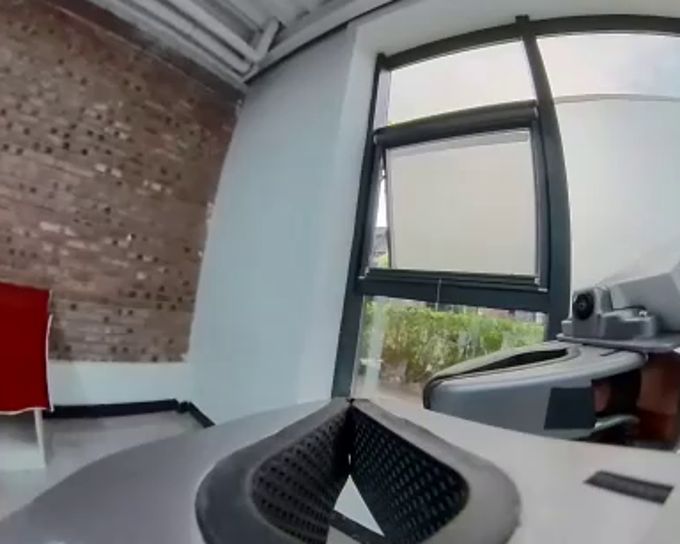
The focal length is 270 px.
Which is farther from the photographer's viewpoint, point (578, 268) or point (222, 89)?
point (222, 89)

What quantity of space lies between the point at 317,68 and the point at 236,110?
0.86 m

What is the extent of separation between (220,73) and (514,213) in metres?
2.26

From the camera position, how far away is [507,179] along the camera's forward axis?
104.8cm

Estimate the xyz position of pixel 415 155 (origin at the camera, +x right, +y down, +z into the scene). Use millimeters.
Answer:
(410, -641, 1350)

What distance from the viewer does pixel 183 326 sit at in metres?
1.71

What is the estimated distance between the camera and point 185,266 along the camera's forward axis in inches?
67.53

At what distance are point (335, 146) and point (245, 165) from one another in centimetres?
79.6

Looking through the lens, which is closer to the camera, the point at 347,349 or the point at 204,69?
the point at 347,349

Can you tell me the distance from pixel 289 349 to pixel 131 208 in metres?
1.32

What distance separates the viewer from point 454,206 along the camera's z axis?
1189 mm

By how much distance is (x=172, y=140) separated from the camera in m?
1.55

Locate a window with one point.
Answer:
[463, 224]

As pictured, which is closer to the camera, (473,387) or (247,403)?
(473,387)

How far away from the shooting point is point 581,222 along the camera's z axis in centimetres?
83.1

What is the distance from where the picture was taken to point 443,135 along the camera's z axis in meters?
1.20

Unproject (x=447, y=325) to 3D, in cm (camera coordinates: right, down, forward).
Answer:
(48.1, 24.1, 113.4)

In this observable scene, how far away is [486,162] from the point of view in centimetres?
111.9
